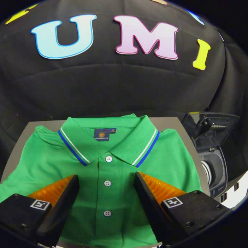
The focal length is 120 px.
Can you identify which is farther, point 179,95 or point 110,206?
point 179,95

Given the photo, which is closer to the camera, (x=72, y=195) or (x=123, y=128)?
(x=72, y=195)

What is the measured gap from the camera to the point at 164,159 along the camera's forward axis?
0.149 metres

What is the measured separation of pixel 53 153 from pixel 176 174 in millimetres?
185

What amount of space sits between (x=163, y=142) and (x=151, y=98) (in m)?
0.595

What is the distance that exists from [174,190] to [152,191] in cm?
2.3

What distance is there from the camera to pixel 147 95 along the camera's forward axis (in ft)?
2.259

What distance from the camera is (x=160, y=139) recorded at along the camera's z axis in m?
0.176

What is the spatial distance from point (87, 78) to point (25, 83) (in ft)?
1.216

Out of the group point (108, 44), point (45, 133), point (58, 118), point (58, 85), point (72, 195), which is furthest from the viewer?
point (58, 118)

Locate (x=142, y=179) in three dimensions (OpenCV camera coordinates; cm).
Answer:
(2.2, 6.8, 11.2)

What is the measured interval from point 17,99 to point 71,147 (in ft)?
2.328

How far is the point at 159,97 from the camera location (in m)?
0.713

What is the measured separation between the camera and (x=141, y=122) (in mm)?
182

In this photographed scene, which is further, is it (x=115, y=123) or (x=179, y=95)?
(x=179, y=95)

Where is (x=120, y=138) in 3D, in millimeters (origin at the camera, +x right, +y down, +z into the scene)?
(-5, 26, 176)

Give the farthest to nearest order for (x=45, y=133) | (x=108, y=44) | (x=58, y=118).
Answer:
(x=58, y=118)
(x=108, y=44)
(x=45, y=133)

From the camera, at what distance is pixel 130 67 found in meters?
0.546

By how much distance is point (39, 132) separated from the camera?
0.173 meters

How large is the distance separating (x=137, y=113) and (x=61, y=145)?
2.147 feet

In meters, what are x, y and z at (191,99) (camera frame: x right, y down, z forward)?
(0.531, -0.220, 0.770)

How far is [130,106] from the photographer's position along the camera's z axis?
725 mm

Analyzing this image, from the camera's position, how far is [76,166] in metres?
0.136
